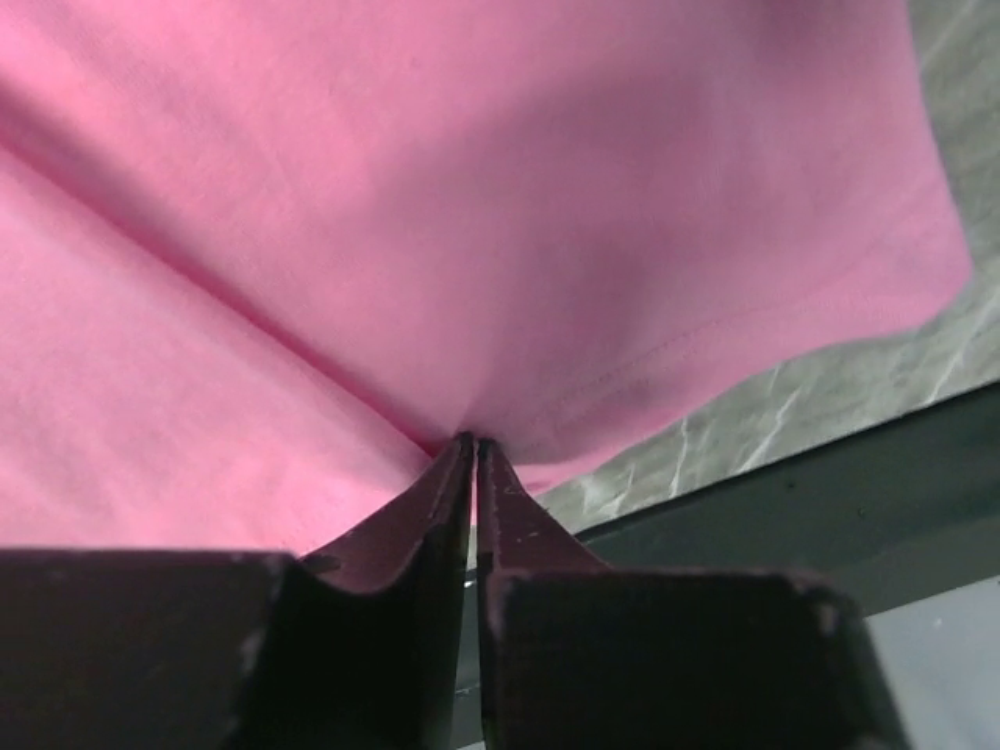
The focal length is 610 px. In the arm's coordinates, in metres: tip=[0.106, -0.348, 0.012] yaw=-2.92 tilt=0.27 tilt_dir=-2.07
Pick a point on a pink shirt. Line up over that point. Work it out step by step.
Pink shirt: at (317, 238)
Spot straight below the gripper: (473, 451)
Gap right in the image ≈ -0.027 m
Gap up in the image ≈ 0.058 m
Image right, in the arm's axes = (cos(yaw), sin(yaw)) = (cos(-2.92), sin(-2.92)) = (-0.976, -0.220)
Image up, in the arm's axes = (-sin(yaw), cos(yaw)) = (0.220, -0.976)
Move = gap right * image right + gap up * image up = -0.027 * (-0.976, -0.220) + 0.058 * (0.220, -0.976) = (0.039, -0.051) m
Target = tip + move = (0.106, -0.348) + (0.039, -0.051) = (0.145, -0.399) m
Distance to move = sqrt(0.039^2 + (-0.051)^2) = 0.064 m
Lined up before the move (within 0.02 m)? 0.064 >= 0.02, so no
